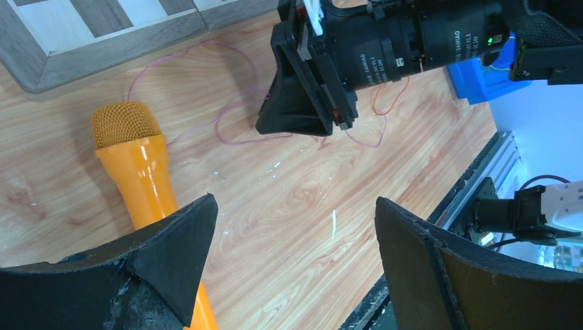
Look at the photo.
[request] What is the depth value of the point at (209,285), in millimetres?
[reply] 273 mm
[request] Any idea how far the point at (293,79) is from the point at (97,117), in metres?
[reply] 0.141 m
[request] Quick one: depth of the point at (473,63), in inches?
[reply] 20.8 in
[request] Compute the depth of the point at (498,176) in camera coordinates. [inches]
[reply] 26.3 in
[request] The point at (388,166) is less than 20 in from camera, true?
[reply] yes
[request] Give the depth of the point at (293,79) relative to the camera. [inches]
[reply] 8.9 in
